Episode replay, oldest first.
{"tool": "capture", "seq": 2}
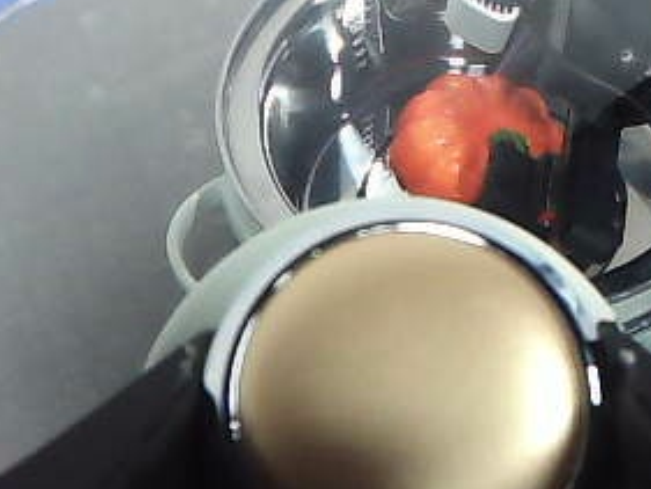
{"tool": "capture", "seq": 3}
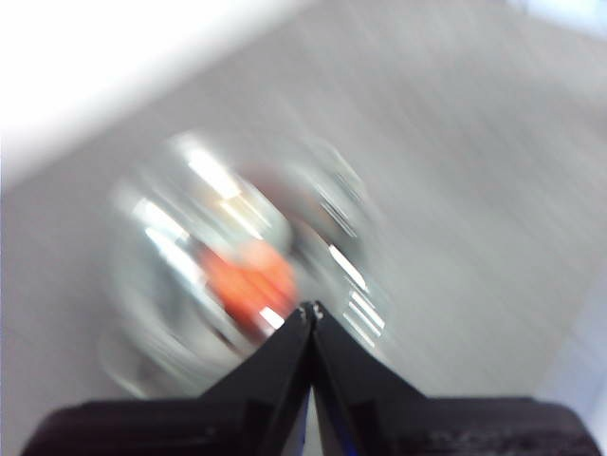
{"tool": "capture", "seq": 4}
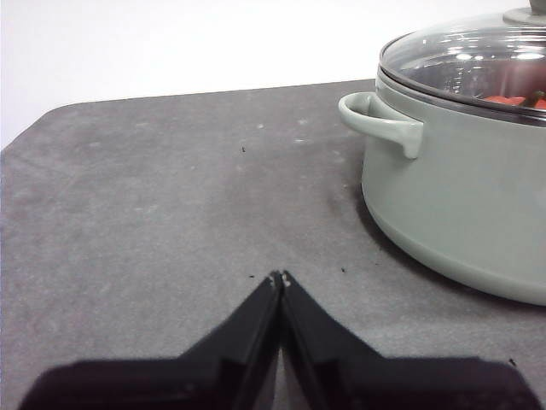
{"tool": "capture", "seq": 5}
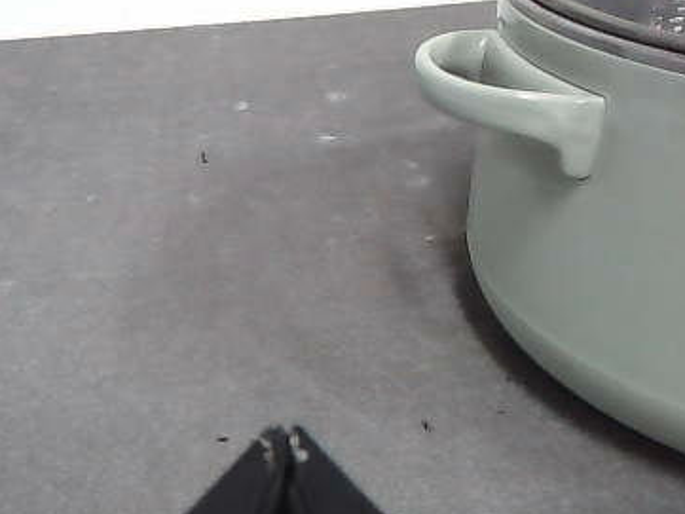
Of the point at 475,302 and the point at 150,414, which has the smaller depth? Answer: The point at 150,414
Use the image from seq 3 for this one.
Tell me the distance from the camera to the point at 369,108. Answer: 75.1 cm
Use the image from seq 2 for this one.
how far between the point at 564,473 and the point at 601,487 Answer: 1.1 cm
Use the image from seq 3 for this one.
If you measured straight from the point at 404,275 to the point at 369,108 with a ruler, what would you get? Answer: 33.8 cm
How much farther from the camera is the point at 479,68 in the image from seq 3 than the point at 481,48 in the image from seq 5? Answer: 48.5 cm
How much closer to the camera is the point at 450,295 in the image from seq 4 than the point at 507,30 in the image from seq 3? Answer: 57.1 cm
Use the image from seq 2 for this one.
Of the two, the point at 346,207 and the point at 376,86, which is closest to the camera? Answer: The point at 346,207
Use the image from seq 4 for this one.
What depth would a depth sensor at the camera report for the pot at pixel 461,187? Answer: 23.8 cm
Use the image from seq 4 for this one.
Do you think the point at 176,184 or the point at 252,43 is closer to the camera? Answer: The point at 176,184
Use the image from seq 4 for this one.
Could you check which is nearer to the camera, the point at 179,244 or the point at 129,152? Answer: The point at 179,244
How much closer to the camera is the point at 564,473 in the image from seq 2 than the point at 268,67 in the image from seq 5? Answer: 54.0 cm
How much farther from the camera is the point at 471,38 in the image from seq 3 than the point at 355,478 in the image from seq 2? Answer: 74.3 cm
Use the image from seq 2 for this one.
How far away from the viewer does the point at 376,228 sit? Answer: 11.9 cm
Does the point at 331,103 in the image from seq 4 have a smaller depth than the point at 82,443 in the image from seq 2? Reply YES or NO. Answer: NO
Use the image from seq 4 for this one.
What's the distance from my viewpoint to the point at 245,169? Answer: 47.0 cm
